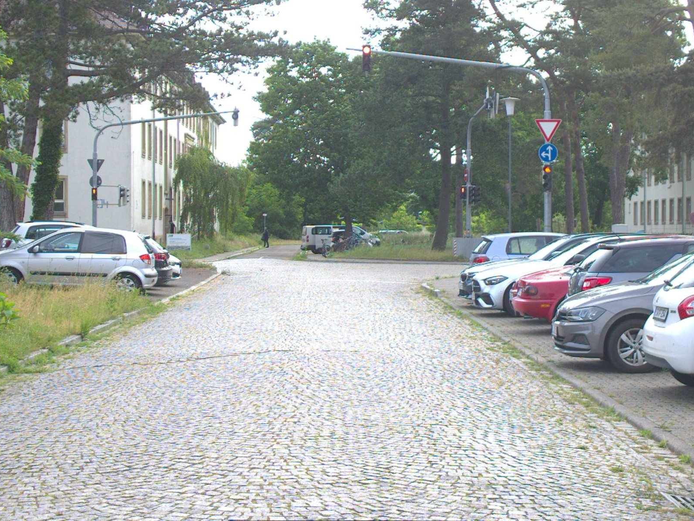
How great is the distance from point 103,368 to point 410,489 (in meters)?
7.58

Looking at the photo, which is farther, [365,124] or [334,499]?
[365,124]

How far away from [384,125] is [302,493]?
67808 mm

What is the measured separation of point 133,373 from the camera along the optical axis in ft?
50.5

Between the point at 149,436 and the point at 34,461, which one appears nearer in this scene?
the point at 34,461

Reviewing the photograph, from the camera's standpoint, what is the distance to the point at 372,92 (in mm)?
73742

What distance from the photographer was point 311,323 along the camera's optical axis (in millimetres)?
22871

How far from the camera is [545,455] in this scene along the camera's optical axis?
33.6 ft

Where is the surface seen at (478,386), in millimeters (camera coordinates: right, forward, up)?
(1293, 14672, -1229)

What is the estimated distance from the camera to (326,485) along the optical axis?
29.0 ft

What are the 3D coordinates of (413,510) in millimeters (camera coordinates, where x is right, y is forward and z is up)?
(369, 8226, -1374)

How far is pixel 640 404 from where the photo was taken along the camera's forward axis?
1359 centimetres

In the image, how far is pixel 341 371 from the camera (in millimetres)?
15504

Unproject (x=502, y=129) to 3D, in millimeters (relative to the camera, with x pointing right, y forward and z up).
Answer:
(7494, 71608, 6258)

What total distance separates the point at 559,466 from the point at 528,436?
1257 millimetres

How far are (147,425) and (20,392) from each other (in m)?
3.29

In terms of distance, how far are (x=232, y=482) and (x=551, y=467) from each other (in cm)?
218

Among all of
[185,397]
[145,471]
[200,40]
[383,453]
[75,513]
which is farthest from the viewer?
[200,40]

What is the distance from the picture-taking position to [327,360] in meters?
16.7

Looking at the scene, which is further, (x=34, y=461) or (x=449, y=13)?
(x=449, y=13)

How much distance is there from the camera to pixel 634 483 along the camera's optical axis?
9434 millimetres

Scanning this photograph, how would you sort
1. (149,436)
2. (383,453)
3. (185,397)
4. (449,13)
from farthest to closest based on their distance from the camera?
(449,13), (185,397), (149,436), (383,453)

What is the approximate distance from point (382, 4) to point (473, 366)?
5782cm
